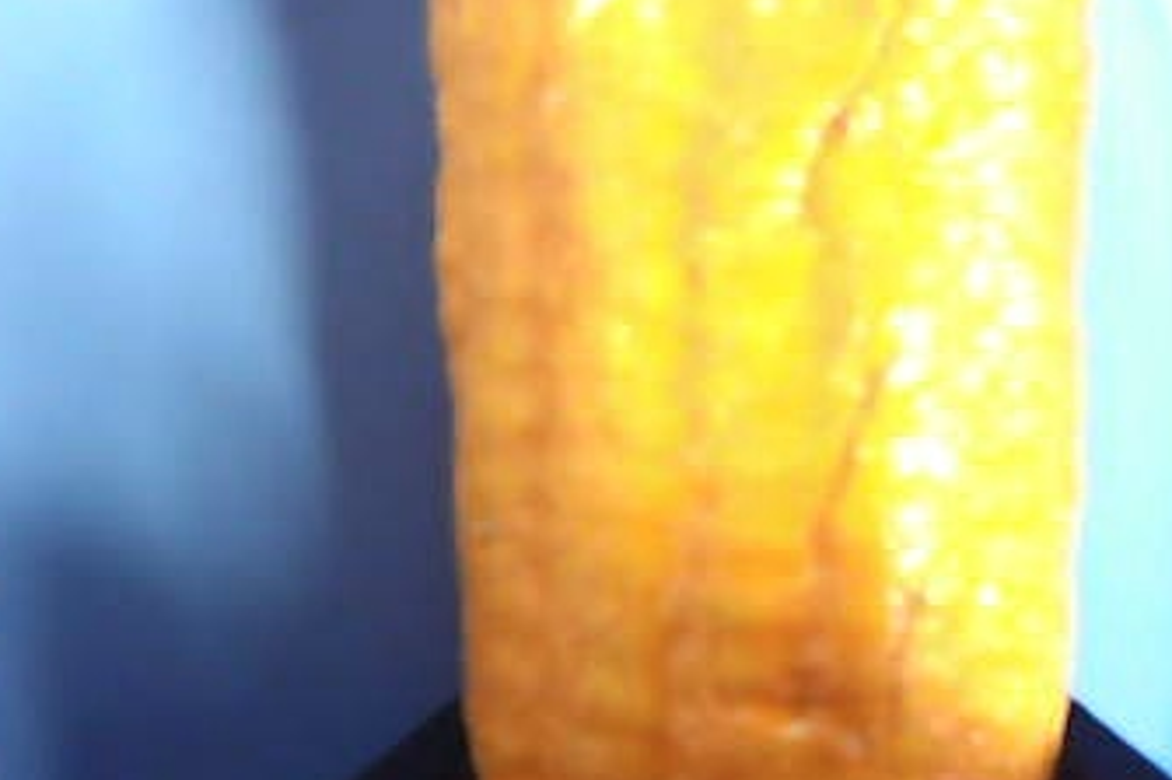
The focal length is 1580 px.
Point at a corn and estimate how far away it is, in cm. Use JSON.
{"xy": [753, 386], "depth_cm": 9.5}
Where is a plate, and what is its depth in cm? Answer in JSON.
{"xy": [1, 218], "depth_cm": 12.4}
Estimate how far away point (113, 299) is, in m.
0.129
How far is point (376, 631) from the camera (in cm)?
13.7
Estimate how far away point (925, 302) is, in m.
0.095
